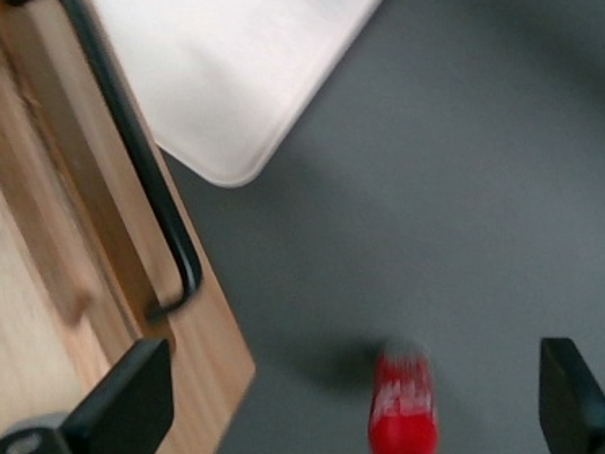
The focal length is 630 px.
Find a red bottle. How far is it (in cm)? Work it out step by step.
Position in the image: (404, 423)
Opposite edges: (369, 435), (436, 435)
Span in pixels = 436 - 369 = 67 px
Real span: about 4.8 cm
Distance from the camera = focal length * real span / span in pixels = 630 * 4.8 / 67 = 45.1 cm
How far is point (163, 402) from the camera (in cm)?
13.7
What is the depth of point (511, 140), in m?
0.549
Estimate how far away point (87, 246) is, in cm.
27.4
